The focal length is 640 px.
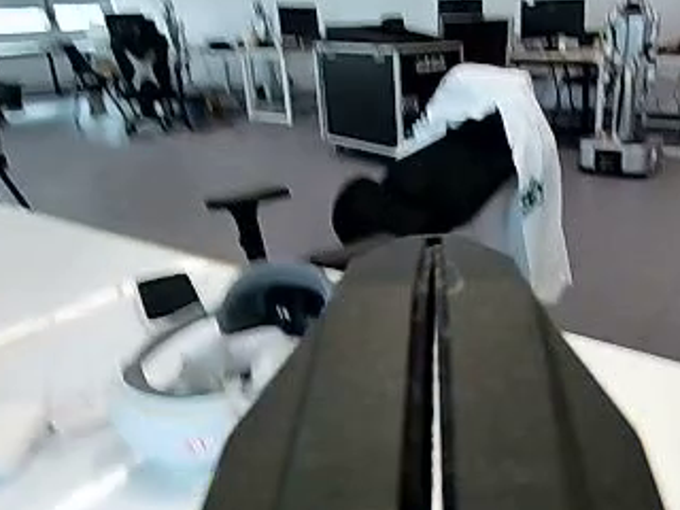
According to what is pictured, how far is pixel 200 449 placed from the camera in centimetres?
48.2

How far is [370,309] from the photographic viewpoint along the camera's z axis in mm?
75

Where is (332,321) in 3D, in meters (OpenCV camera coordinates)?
(-0.001, 0.008, 0.074)

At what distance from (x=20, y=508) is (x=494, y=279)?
1.643ft

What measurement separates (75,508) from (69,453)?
6.2cm

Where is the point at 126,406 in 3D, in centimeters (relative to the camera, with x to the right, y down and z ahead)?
(-14.9, 10.7, 49.2)

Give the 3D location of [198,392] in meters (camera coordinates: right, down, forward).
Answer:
(-0.101, 0.099, 0.498)

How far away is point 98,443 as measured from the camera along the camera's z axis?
1.777 feet

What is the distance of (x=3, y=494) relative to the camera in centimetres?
50.1

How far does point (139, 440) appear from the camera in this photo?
1.629 ft

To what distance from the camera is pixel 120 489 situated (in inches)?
19.50

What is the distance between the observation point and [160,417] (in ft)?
1.569

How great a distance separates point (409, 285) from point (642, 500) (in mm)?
34

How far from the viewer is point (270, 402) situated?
6.7cm

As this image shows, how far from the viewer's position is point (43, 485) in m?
0.507

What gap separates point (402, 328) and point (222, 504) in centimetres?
2.5
